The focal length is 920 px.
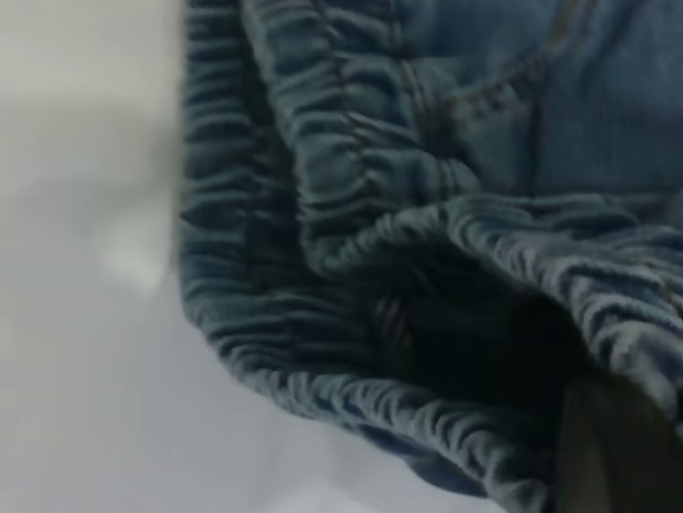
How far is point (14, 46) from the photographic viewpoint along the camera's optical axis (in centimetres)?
22.8

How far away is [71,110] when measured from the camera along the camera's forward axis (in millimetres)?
230

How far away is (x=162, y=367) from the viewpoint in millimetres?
244

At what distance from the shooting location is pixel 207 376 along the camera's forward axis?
0.818ft

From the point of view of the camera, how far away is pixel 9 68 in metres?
0.228

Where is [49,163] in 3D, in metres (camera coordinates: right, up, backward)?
(-0.073, 0.023, -0.228)

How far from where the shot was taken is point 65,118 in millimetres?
229

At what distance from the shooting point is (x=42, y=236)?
22.8cm

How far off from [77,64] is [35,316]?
6.5cm

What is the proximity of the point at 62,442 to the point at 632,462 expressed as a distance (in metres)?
0.169

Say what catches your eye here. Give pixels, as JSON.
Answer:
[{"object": "gathered waistband", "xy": [308, 165]}]

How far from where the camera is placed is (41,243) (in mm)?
228

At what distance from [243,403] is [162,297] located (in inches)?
1.47

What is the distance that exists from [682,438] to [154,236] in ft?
0.525

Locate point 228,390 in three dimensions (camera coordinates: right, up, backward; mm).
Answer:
(-31, -36, -252)
